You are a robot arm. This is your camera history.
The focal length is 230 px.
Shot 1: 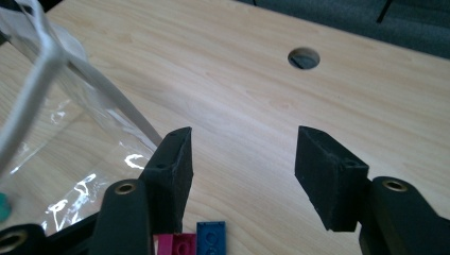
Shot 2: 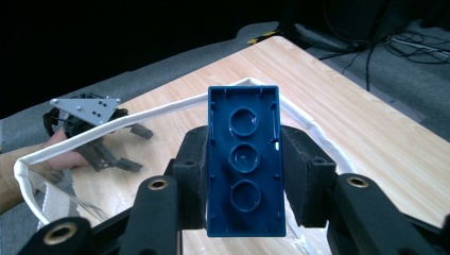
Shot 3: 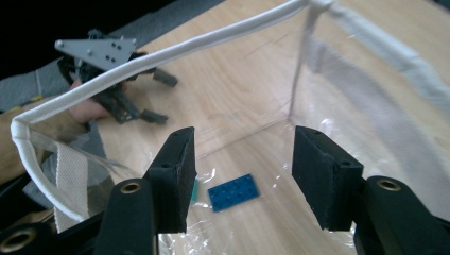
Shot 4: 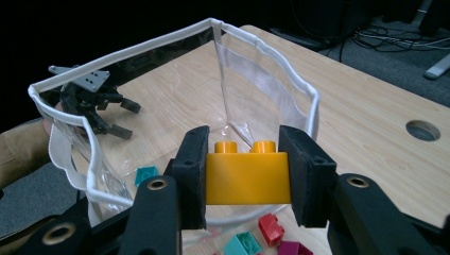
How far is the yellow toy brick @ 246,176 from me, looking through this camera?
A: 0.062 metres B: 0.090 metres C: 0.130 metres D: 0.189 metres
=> B
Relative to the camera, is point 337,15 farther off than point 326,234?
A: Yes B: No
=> A
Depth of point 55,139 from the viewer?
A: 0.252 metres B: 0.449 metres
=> A
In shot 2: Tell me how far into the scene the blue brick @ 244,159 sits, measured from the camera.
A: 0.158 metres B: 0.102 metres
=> B
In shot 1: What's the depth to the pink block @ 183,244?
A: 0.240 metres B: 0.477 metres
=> A
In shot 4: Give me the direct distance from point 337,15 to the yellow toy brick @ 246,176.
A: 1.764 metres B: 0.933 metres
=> A
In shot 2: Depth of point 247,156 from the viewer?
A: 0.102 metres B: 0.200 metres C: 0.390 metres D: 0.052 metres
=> A
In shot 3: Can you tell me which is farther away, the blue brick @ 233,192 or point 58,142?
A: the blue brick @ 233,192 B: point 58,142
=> A
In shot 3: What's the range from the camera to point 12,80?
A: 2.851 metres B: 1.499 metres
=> B
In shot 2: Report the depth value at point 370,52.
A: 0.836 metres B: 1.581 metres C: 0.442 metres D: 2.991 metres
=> B
